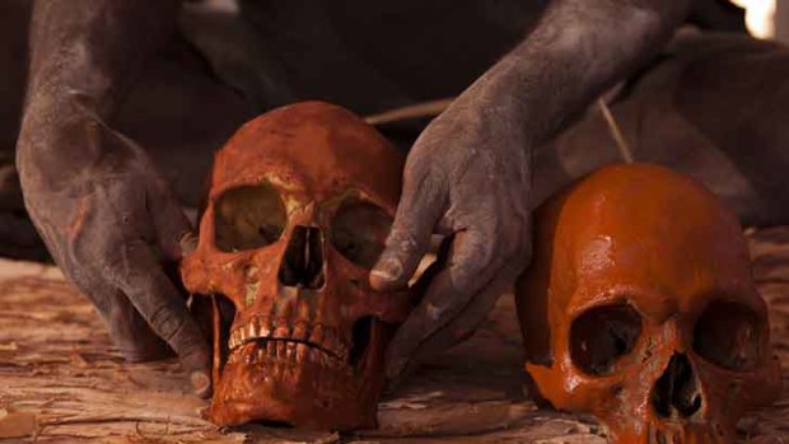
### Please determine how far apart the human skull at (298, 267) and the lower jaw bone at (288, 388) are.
0.3 ft

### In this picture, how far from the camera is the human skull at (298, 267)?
4.3 ft

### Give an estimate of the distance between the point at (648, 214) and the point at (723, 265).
0.2 ft

